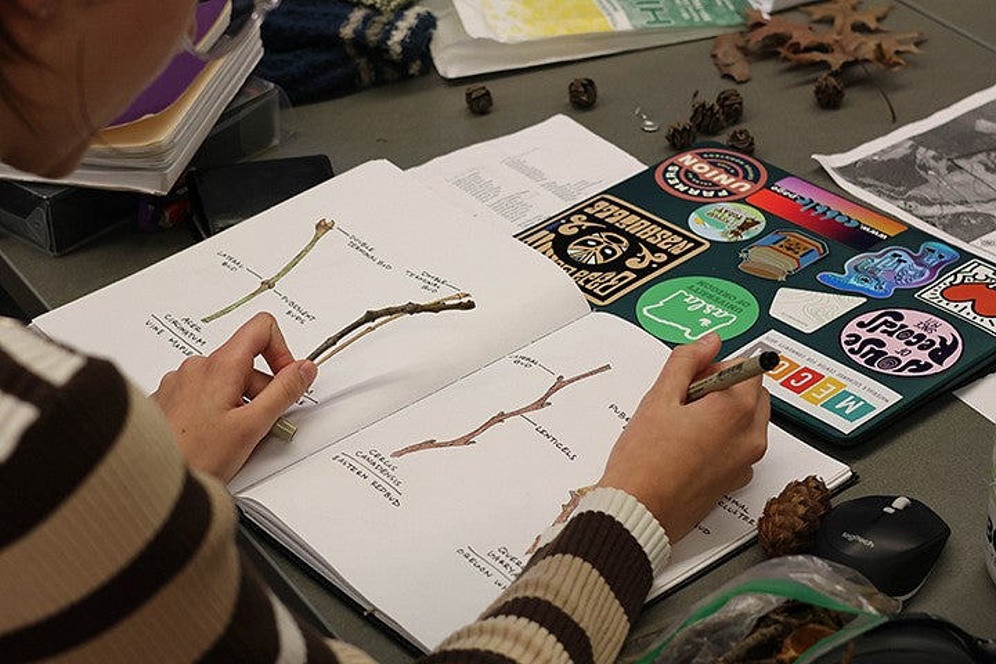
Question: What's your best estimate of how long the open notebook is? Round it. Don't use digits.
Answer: Forty-three centimetres.

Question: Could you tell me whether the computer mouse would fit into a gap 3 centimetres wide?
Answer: No.

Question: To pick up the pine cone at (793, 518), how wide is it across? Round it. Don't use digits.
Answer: Three centimetres.

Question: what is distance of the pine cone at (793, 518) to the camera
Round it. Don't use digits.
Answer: One hundred fifteen centimetres.

